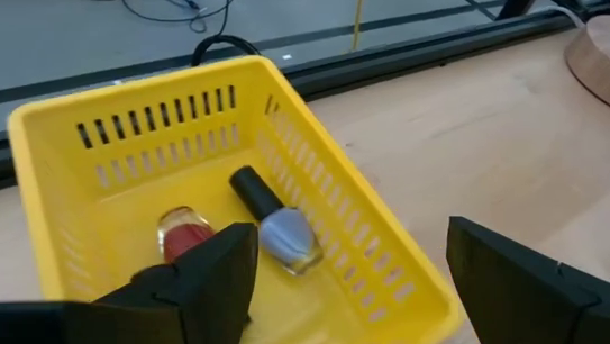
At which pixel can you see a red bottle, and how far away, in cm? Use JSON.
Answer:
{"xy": [183, 235], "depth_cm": 16.6}

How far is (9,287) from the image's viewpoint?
0.526 ft

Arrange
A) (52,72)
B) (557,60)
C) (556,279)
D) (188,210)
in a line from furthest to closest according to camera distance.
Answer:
(52,72), (557,60), (188,210), (556,279)

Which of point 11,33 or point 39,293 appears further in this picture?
point 11,33

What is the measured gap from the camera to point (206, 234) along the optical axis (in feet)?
0.556

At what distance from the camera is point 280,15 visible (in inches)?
70.71

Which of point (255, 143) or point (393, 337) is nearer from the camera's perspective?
point (393, 337)

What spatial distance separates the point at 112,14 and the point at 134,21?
107mm

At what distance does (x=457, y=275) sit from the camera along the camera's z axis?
97 mm

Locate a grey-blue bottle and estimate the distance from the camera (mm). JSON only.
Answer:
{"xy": [281, 229], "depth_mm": 173}

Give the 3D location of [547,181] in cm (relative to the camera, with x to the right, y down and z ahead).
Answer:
(17.0, 0.7, 24.6)

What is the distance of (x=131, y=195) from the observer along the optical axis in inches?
7.48

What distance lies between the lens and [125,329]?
0.150 ft

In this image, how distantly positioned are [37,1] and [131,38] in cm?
47.7

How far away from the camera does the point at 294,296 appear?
174 mm

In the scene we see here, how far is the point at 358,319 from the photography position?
17.1 cm

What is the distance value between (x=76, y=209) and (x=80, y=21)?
174.9 cm

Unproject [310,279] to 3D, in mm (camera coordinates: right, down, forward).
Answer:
(3, 53, 181)

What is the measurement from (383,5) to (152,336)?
7.361 ft
